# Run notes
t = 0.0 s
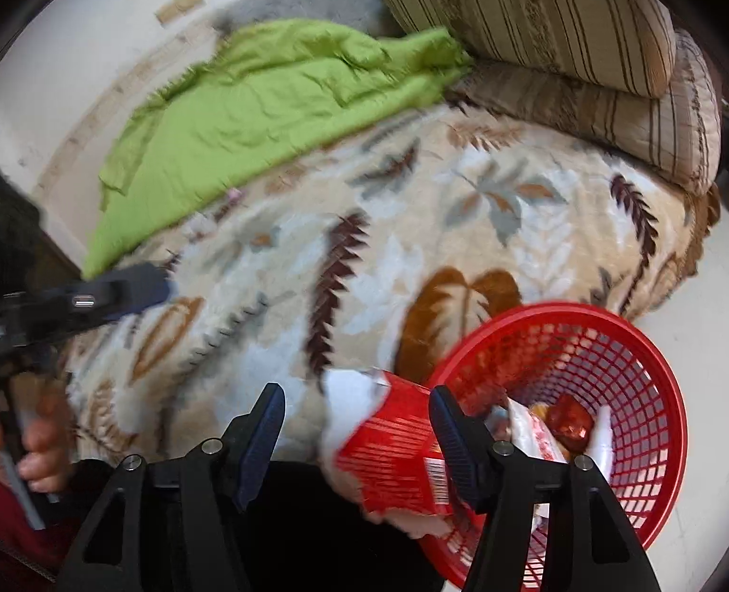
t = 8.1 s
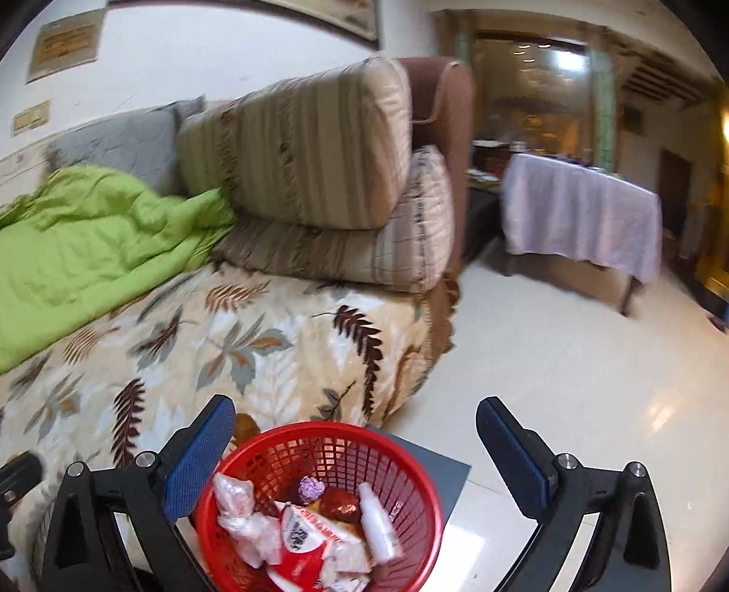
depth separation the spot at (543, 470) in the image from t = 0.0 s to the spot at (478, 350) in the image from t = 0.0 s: 13.0 centimetres
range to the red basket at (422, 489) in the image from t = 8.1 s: 21.0 centimetres
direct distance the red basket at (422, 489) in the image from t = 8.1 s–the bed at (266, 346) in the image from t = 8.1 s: 28.4 centimetres
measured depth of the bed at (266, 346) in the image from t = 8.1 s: 39.6 centimetres
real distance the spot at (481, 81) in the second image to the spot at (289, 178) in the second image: 349.1 centimetres
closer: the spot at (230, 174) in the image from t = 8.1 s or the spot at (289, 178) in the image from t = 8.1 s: the spot at (289, 178) in the image from t = 8.1 s
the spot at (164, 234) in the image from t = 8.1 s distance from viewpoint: 62.6 centimetres
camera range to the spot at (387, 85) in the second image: 37.5 centimetres
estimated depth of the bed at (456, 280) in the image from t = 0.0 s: 24.1 centimetres
